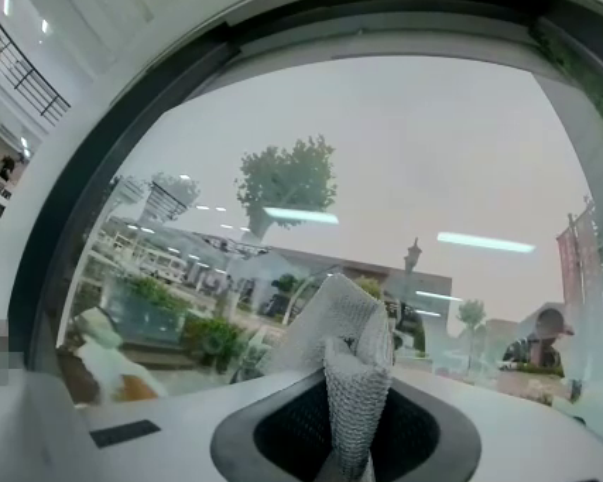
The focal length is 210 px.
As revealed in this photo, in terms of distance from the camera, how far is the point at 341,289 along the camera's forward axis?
111 millimetres

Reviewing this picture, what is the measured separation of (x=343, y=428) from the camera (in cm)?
6.8

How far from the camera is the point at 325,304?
0.112m

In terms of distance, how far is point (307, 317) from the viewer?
0.375 feet
